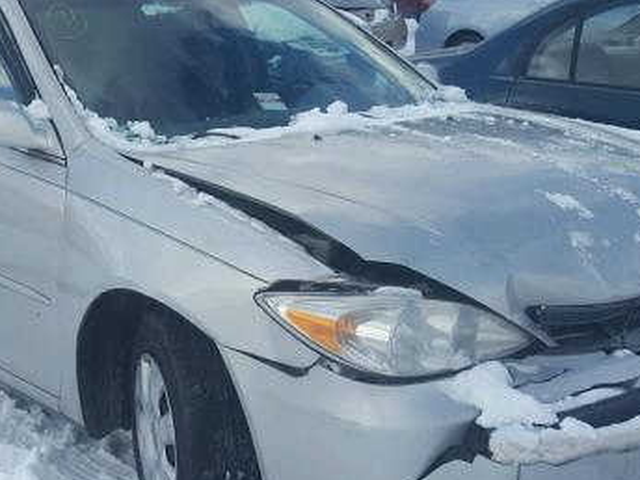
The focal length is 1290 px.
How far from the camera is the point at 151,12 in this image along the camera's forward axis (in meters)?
4.30

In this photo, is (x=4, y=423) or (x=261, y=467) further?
(x=4, y=423)

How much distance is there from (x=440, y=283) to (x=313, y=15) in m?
2.00

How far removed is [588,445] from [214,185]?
3.86 ft

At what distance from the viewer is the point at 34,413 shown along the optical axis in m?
4.43

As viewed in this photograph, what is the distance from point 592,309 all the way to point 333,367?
2.14 ft

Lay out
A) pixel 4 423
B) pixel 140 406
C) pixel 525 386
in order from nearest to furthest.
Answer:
pixel 525 386
pixel 140 406
pixel 4 423

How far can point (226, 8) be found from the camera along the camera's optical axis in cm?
449

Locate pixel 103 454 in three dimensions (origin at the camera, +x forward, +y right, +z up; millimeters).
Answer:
(4154, -704, -698)

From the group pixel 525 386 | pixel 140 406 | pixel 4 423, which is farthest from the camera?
pixel 4 423

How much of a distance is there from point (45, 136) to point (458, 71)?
119 inches

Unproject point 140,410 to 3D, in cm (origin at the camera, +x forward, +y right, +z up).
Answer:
(357, -50, -47)

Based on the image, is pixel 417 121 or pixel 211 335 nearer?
pixel 211 335

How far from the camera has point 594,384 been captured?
3.03 m

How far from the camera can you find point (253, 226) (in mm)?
3207

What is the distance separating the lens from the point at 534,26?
5996 mm

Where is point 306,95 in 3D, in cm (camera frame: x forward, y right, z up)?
(426, -5, 48)

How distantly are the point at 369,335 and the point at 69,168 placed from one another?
116 centimetres

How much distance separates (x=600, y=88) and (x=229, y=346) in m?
3.04

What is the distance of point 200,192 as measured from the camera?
3.38 m

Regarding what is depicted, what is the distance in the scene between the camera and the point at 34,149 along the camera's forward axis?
12.3 ft

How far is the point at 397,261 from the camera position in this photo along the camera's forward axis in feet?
10.1

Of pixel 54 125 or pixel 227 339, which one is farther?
pixel 54 125
